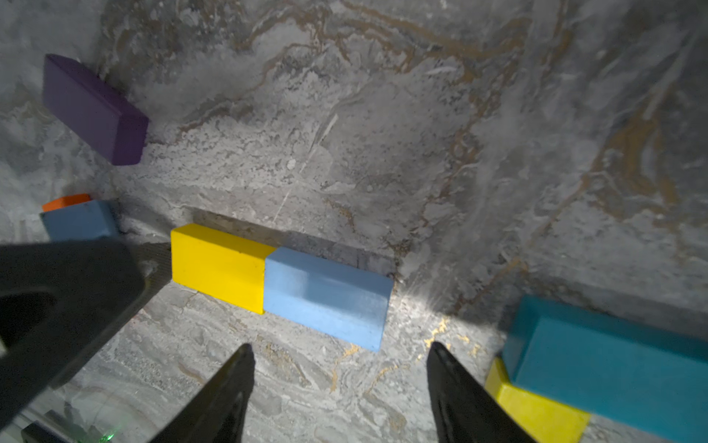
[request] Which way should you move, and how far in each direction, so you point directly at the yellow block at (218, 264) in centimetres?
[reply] 6.4 cm to the left / 1.3 cm up
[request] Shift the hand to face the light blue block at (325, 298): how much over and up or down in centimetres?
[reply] 0.9 cm to the left / 0.9 cm up
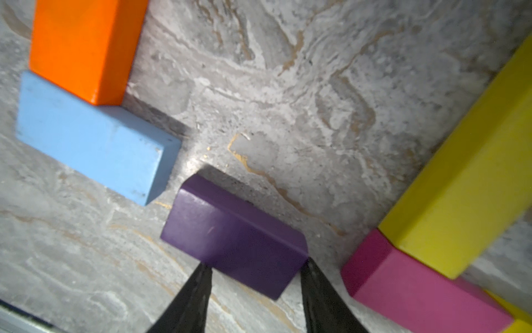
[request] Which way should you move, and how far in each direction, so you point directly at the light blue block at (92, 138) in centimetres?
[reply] 6.8 cm to the left / 6.3 cm up
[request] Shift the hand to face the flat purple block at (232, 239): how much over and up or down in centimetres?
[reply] 1.2 cm to the left / 2.4 cm up
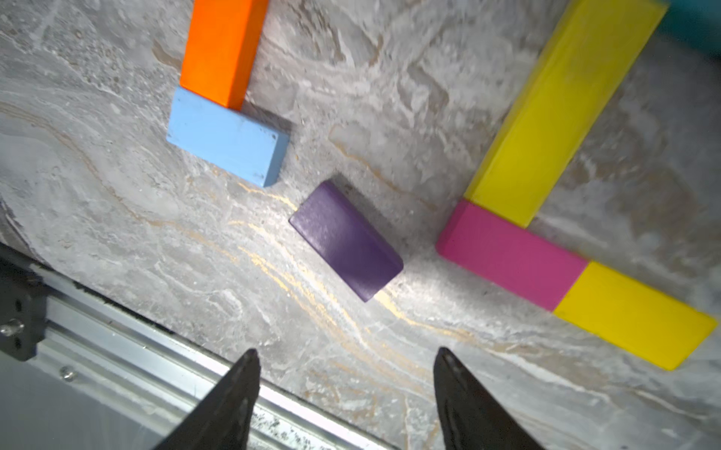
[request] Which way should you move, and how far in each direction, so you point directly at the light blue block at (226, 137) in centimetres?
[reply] 6.6 cm to the left / 6.5 cm up
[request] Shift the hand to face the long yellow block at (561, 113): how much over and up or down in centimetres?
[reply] 8.8 cm to the right / 7.8 cm up
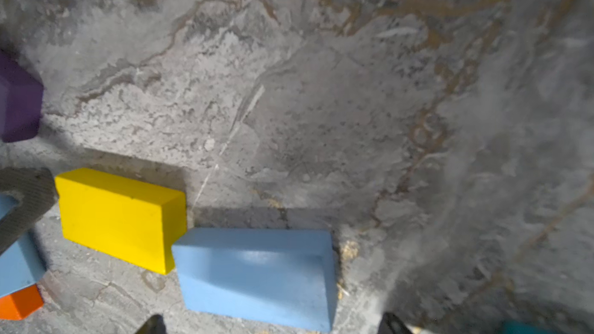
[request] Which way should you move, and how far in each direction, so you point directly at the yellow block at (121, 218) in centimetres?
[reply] 6.4 cm to the left / 1.8 cm up
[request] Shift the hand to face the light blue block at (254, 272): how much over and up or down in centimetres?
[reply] 0.8 cm to the left / 1.4 cm up
